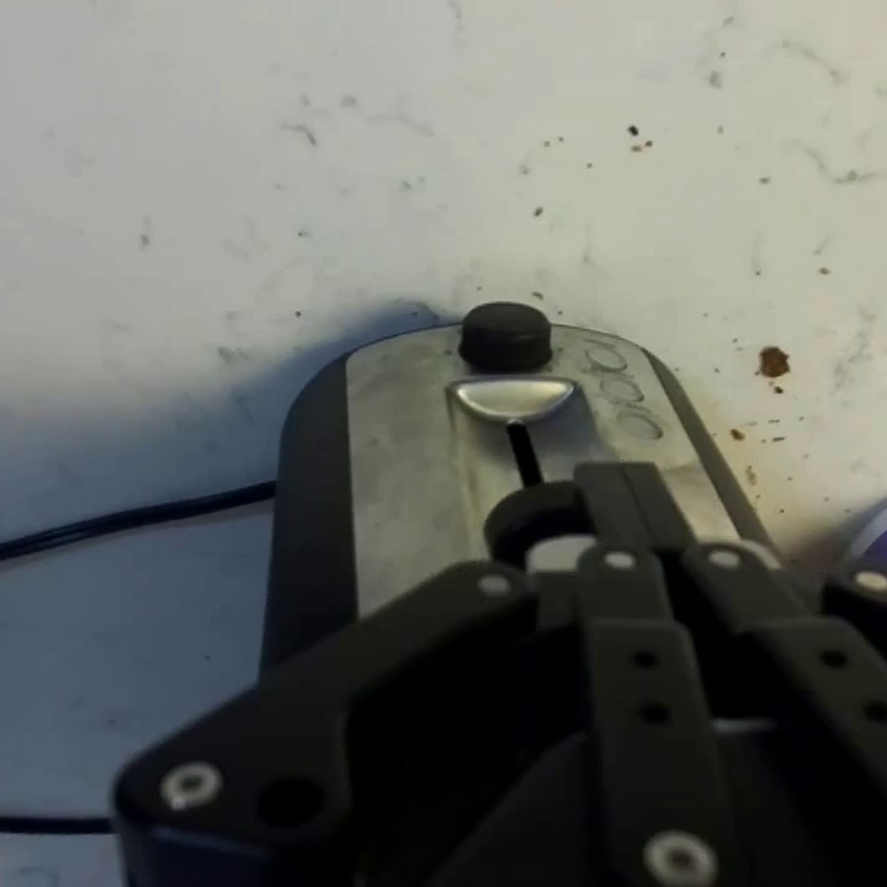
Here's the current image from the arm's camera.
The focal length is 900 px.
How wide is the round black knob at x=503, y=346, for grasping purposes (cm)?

2.9 cm

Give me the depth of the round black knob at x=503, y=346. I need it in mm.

287 mm

